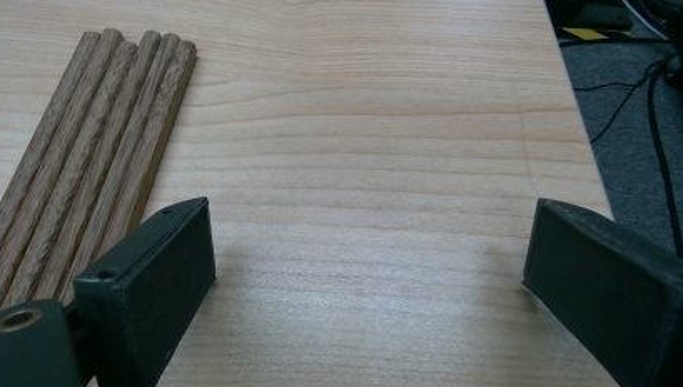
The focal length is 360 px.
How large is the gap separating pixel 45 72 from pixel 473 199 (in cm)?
16.4

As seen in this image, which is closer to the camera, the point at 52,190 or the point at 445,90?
the point at 52,190

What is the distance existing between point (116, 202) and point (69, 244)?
16 millimetres

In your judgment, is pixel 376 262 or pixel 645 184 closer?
pixel 376 262

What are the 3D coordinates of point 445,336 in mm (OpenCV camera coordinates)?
(28, 38, 97)

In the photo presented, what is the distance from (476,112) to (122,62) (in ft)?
0.430

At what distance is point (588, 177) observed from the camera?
0.397 feet

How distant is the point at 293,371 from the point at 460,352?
44mm

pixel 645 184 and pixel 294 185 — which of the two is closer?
pixel 294 185

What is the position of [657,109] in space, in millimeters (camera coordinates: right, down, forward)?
(845, -226, 975)

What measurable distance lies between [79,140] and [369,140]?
0.310ft

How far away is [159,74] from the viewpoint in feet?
0.423

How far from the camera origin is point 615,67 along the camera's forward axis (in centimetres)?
104.3

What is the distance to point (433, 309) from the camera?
10.0 cm

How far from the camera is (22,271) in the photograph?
9.5 centimetres

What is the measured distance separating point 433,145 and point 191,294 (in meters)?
0.089

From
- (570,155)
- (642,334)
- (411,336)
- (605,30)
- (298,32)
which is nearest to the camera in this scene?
(642,334)

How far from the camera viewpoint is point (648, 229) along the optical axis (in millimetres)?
817

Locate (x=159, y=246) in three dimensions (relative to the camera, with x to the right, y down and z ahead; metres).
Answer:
(-0.033, 0.010, 0.066)

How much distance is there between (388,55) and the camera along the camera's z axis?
0.144 metres

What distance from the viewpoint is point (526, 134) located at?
0.422 ft

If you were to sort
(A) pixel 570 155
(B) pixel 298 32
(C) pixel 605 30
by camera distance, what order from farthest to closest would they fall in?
(C) pixel 605 30 → (B) pixel 298 32 → (A) pixel 570 155

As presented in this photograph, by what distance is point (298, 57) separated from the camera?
0.143m
